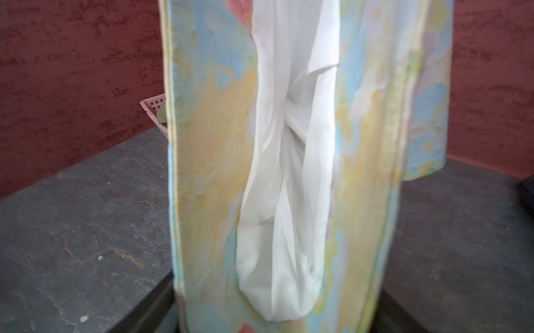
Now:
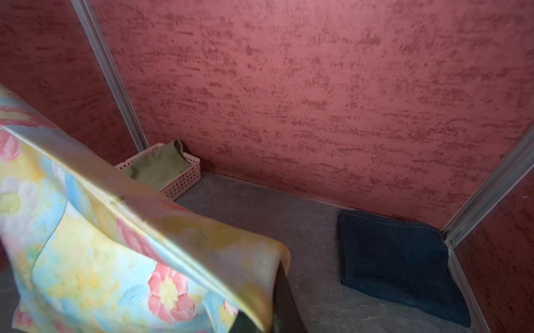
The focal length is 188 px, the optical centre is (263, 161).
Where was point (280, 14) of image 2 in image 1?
out of view
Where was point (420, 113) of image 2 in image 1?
out of view
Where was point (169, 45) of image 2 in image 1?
out of view
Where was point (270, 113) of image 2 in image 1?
out of view
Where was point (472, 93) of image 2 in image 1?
out of view
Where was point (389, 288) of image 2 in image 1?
out of view
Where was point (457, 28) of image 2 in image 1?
out of view
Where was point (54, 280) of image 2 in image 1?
out of view
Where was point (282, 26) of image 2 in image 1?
out of view
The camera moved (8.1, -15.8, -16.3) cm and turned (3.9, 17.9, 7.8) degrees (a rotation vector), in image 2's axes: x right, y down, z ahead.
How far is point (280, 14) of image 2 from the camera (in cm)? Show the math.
Same point in image 1: out of view, so can't triangulate
Depth ≈ 42.7 cm
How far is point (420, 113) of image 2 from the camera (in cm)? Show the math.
Same point in image 1: out of view, so can't triangulate
Depth ≈ 44.3 cm
